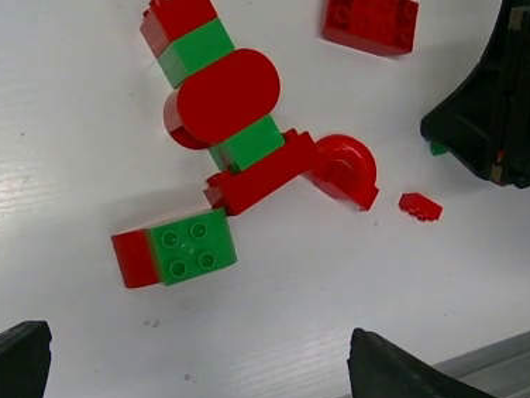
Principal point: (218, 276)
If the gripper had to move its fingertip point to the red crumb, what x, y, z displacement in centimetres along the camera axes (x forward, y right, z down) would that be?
(22.1, 14.1, -6.2)
